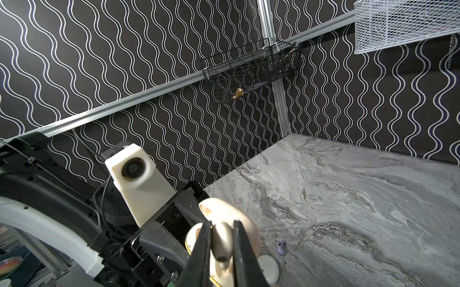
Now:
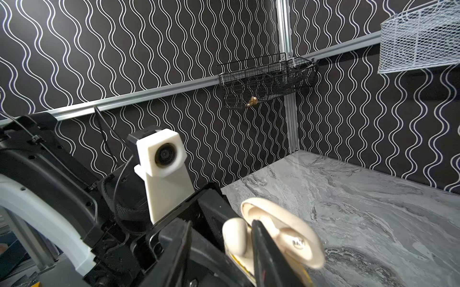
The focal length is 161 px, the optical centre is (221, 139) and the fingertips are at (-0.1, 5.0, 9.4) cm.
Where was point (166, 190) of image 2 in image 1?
[143, 198]
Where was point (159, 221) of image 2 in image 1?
[143, 225]
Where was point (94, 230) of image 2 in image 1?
[100, 237]
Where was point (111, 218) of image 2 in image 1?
[111, 226]
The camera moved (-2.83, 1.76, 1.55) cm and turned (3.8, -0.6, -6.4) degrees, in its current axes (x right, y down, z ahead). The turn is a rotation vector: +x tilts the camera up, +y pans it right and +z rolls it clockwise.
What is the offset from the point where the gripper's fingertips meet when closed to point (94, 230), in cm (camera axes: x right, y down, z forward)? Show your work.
Match in image 1: (100, 237)
Lens distortion: small
Corrected for the turn = (100, 237) rotated by (-3.8, 0.6, 6.4) degrees = (87, 237)
Shift in x = 87 - 94 = -7 px, too small to triangulate
Estimated depth ≈ 21.8 cm
Right of the camera ≈ -17.2 cm
Down from the camera ≈ 11.7 cm
From the fingertips = (right, down, depth) - fingertips = (-17.2, 11.7, 21.8) - (-0.1, 5.0, 9.4) = (-17.1, 6.7, 12.4) cm
Would closing now pinch that exact spot? no
